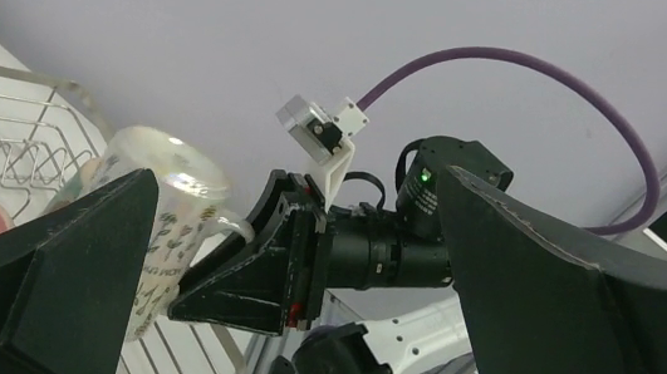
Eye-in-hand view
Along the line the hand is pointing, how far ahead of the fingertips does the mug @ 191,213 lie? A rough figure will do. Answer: Approx. 6 centimeters.
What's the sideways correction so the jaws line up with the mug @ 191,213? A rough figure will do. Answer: About 6 centimeters left, I think.
